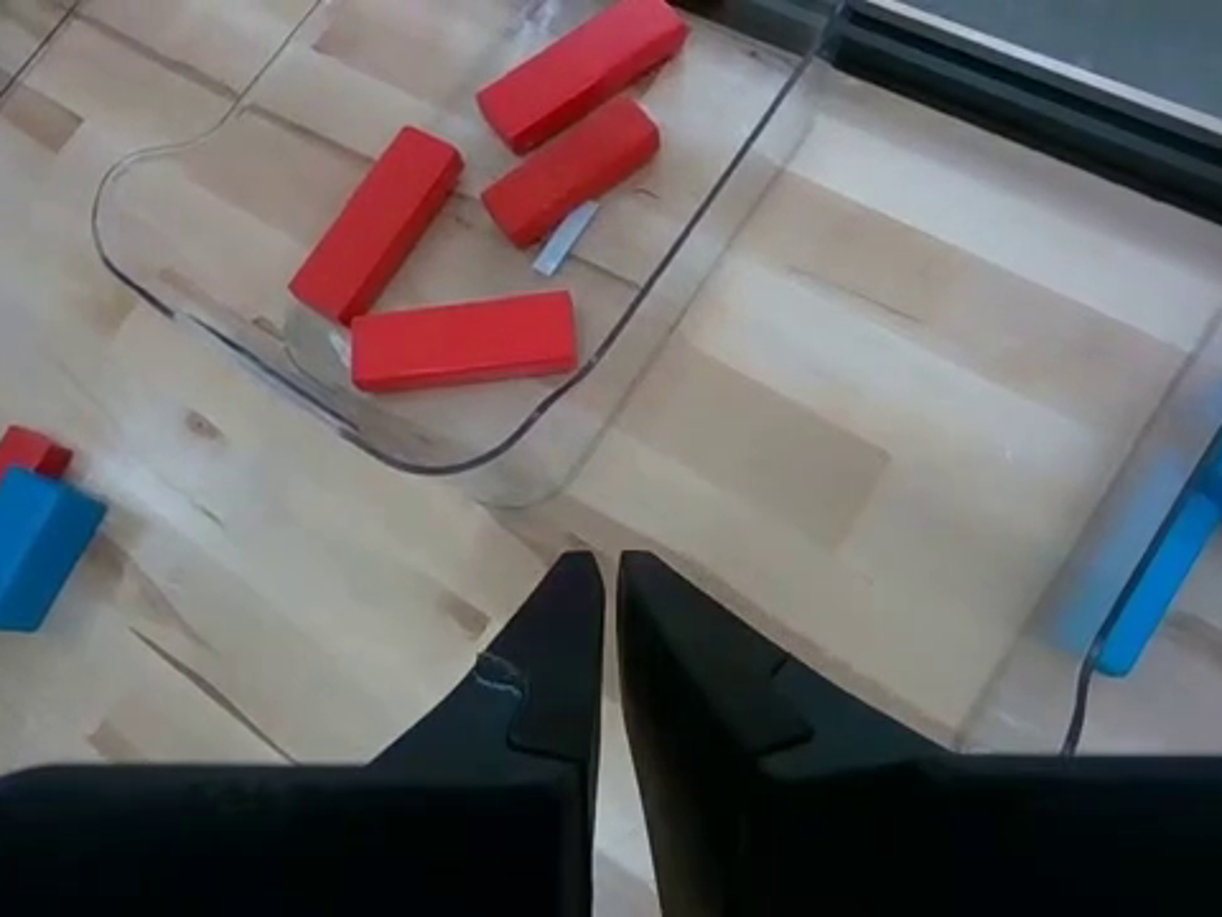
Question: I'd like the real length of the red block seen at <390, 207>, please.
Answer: 89 mm

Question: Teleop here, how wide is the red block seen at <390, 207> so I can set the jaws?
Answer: 34 mm

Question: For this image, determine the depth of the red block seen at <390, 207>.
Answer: 349 mm

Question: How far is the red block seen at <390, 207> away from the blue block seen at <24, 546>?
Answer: 200 mm

